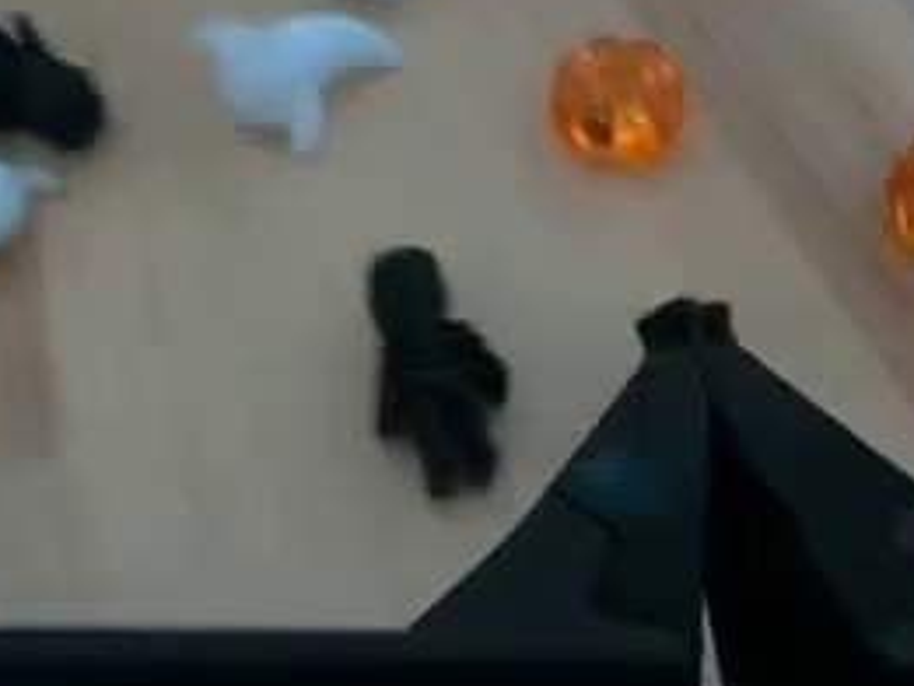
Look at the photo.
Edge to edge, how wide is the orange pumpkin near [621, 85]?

About 2.2 centimetres, judging by the image.

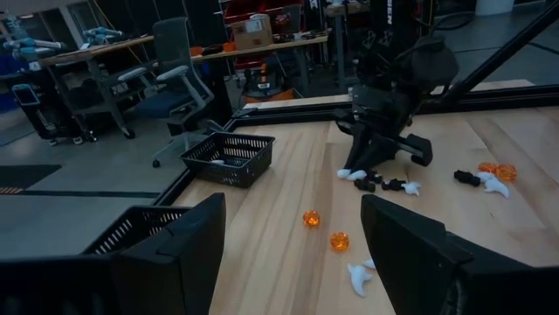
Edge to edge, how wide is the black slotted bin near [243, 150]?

About 16.7 centimetres, judging by the image.

